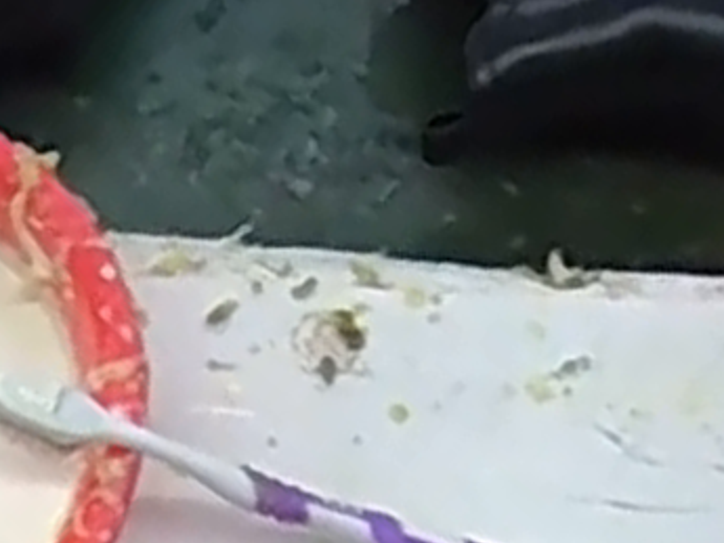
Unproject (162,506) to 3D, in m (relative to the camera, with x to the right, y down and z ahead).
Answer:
(-0.060, 0.071, 0.477)

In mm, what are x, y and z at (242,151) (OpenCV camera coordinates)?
(-44, -44, 577)

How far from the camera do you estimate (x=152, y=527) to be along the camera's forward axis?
0.47 m

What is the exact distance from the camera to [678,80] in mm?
553

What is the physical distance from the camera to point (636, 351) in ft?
1.70

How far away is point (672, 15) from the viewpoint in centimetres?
53.3

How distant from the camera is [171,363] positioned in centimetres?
49.8

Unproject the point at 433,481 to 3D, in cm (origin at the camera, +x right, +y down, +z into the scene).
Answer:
(2.1, 6.4, 49.3)

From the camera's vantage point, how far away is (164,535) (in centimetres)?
47.3

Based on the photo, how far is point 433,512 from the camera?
0.49 metres

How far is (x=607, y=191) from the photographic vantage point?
1.928 ft

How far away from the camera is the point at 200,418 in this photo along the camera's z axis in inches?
19.10
